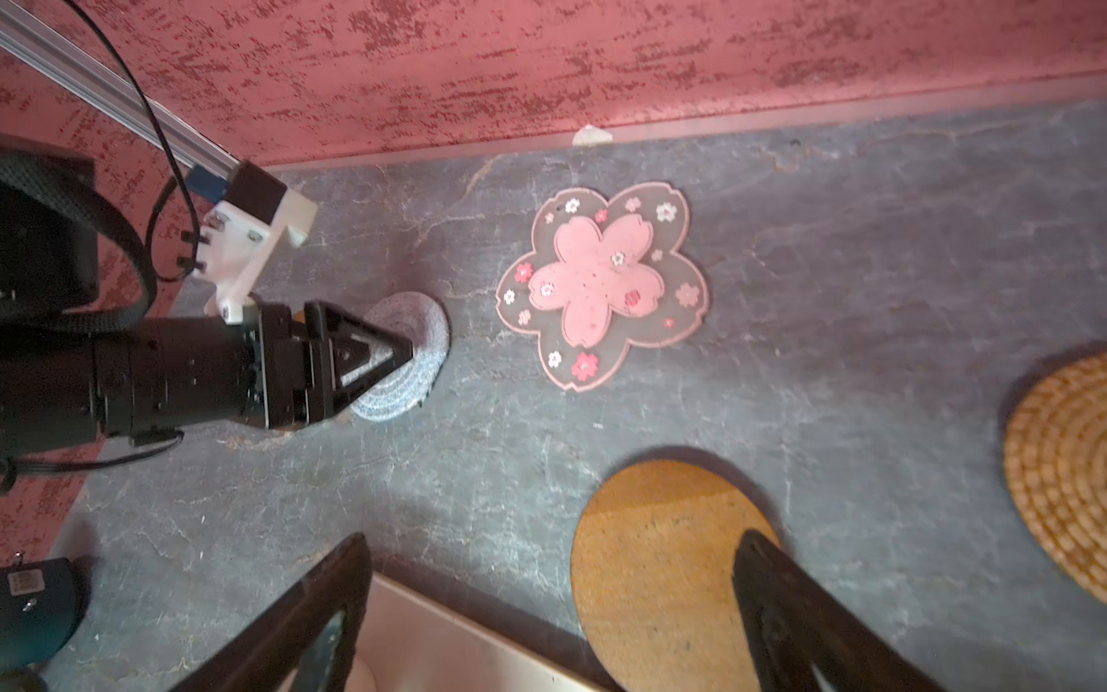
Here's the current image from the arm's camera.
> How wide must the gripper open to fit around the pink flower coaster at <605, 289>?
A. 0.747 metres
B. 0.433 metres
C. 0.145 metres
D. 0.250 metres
C
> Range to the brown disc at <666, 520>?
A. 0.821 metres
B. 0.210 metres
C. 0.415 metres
B
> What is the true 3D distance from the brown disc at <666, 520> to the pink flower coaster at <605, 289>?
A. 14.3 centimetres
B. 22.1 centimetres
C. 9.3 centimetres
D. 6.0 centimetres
A
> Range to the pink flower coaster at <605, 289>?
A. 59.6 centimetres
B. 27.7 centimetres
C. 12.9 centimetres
B
